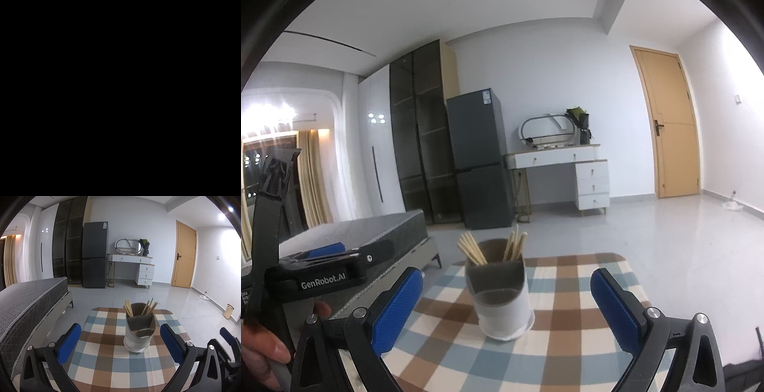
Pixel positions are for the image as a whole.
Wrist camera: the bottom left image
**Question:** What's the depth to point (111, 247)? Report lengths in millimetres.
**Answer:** 2025 mm.

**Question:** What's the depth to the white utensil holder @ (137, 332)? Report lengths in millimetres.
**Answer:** 304 mm.

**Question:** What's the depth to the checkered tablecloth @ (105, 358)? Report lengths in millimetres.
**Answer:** 302 mm.

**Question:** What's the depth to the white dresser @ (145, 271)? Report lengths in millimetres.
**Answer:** 1888 mm.

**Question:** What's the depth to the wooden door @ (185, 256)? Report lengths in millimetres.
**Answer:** 2136 mm.

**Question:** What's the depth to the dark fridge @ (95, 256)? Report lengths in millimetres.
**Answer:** 1613 mm.

